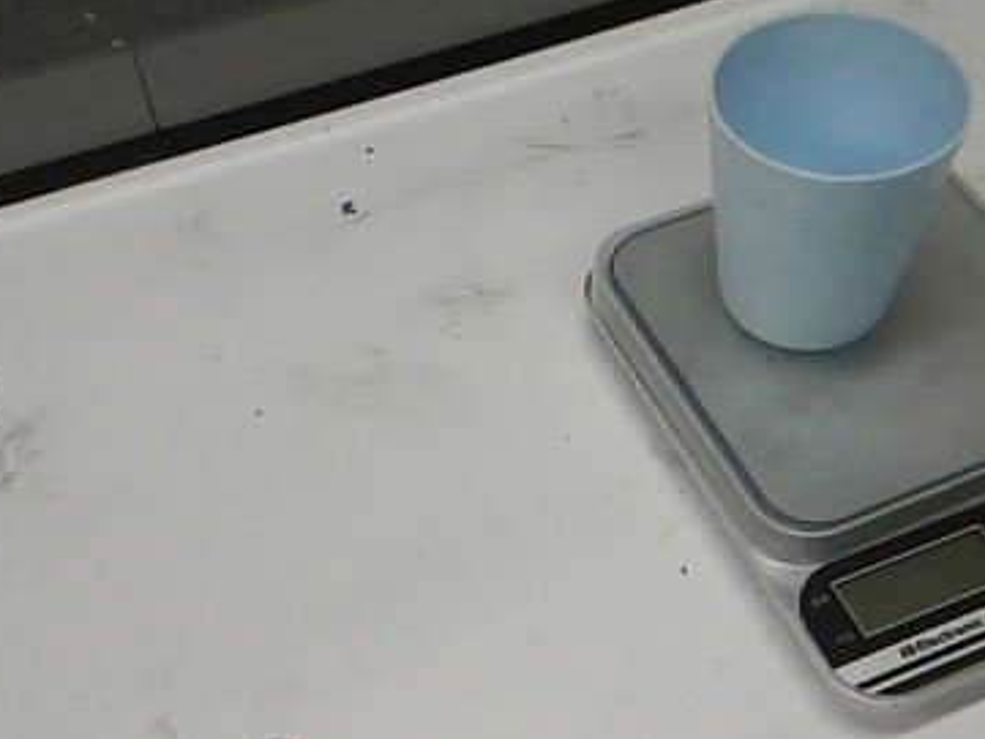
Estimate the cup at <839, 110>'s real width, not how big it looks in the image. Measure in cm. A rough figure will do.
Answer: 6 centimeters
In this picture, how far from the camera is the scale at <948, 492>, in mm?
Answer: 416 millimeters
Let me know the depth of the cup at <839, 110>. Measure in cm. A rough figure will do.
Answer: 42 centimeters
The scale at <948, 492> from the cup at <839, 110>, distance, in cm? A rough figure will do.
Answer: 12 centimeters
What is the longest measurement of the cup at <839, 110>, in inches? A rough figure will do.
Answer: 4 inches
